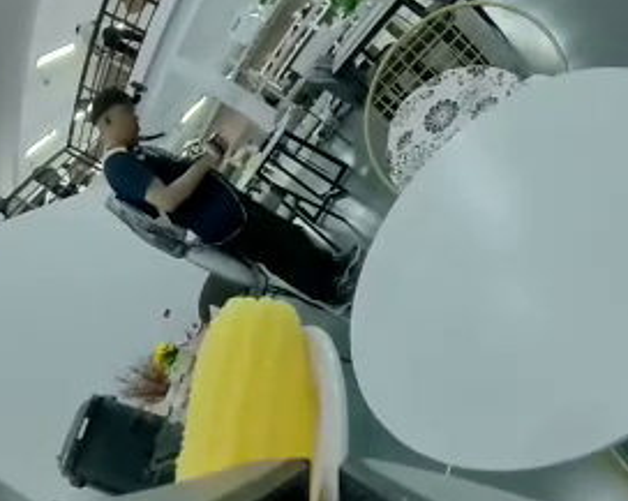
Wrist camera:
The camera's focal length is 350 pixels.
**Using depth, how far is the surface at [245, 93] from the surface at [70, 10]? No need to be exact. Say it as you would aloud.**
two hundred ninety-eight centimetres

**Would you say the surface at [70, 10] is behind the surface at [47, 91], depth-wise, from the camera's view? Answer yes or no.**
no

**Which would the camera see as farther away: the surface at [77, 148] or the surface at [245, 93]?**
the surface at [77, 148]

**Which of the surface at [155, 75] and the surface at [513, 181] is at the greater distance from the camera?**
the surface at [155, 75]

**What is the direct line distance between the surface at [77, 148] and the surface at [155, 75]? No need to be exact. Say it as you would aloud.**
two hundred thirty-five centimetres

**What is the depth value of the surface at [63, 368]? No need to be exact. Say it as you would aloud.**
two hundred twenty centimetres

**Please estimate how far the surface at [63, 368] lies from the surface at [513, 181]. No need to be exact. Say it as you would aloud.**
two hundred ninety-three centimetres

